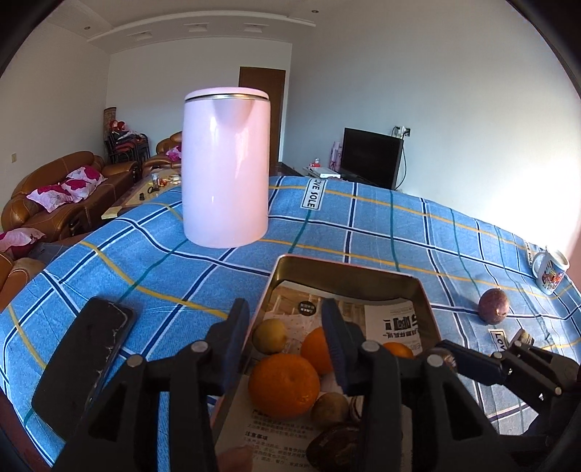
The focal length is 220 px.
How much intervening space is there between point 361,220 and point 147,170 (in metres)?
3.271

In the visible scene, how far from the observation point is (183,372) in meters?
0.061

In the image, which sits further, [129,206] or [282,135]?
[282,135]

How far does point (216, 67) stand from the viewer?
9.385 ft

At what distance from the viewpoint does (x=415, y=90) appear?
1.167m

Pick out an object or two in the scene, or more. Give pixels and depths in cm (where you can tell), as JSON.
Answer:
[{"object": "yellow-brown fruit", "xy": [269, 336], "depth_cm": 15.5}, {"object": "pink tin tray", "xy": [345, 267], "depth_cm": 21.1}, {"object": "tall pink kettle", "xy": [225, 171], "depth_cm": 25.6}, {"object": "mug", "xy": [550, 271]}, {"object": "black phone", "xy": [84, 359]}]

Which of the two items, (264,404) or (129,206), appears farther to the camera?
(129,206)

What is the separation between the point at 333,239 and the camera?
34.4 centimetres

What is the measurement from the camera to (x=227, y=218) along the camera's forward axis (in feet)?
0.942

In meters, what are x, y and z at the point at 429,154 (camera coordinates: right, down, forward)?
(1.045, -0.676, 1.243)

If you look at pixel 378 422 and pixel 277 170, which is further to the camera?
pixel 277 170

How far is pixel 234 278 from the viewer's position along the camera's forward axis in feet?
0.804

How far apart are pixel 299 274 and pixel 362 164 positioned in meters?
1.851

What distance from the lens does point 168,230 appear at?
0.312 meters

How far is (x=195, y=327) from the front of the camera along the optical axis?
7.03 inches

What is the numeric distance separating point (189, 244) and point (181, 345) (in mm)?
174

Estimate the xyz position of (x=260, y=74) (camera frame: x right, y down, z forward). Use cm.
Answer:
(-45.4, -326.5, 322.7)

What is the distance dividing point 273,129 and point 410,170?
3.255m
